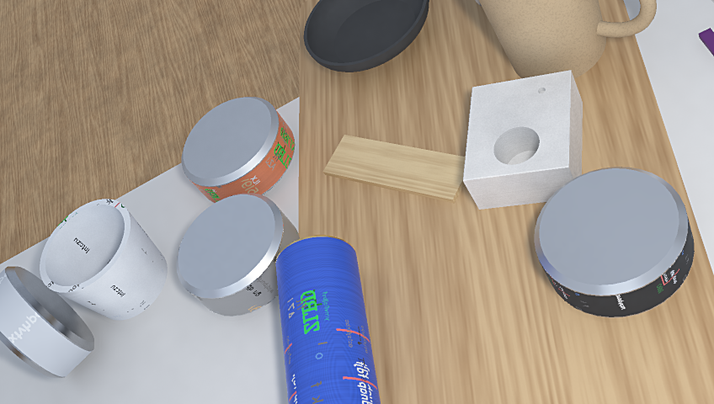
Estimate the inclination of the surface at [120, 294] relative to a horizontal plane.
About 82 deg
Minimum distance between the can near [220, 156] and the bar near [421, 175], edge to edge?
About 33 mm
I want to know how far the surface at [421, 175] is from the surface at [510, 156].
About 66 mm
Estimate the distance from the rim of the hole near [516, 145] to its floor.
About 26 mm
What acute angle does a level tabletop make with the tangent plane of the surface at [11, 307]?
About 25 deg
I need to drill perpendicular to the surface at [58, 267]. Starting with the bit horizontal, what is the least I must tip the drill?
About 7 deg
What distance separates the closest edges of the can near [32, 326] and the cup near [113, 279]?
About 6 mm
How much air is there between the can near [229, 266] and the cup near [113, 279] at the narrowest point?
About 27 mm
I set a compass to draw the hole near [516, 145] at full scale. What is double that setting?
About 30 mm
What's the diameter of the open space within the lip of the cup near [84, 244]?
About 68 mm
